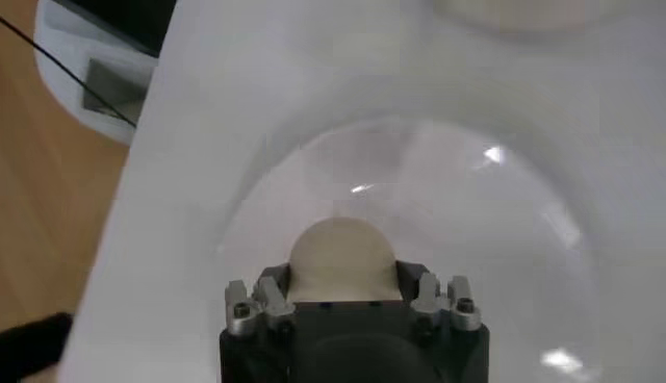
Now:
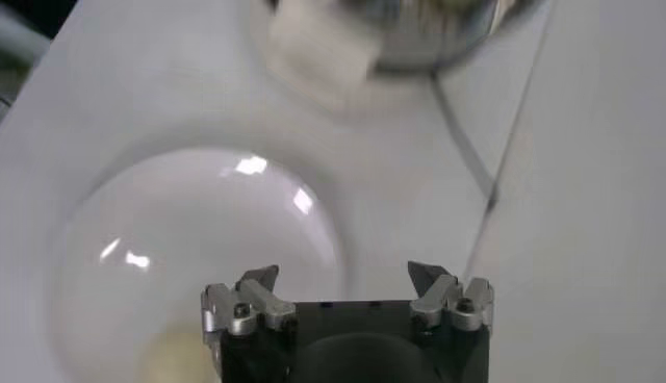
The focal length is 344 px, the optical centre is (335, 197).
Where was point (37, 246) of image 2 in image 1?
[192, 275]
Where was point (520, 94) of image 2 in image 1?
out of view
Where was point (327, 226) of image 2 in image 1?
[555, 206]
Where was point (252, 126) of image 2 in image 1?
[417, 82]
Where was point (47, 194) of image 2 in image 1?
[191, 212]
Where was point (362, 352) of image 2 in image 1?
on the gripper
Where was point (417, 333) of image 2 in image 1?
on the gripper
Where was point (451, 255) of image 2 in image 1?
out of view
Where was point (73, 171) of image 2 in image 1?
[213, 180]
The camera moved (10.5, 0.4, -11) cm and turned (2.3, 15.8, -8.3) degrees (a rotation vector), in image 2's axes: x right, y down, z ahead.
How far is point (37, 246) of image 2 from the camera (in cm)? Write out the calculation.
Same point in image 1: (192, 275)
Lens distortion: small
Corrected for the turn = (192, 275) rotated by (-2.3, -15.8, 8.3) degrees = (47, 272)
Shift in y = 272 - 246 = 26 px
Pixels from centre = 272 - 197 = 75 px
Depth = (focal length · move down - pixels from centre · move ahead) / shift = (344 · 0.4 - 75 · (-11)) / 26 = (137.6 - (-825)) / 26 = 962.6 / 26 = 37.0 cm
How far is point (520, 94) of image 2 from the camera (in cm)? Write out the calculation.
Same point in image 1: out of view, so can't triangulate
Depth by eye ≈ 56.4 cm
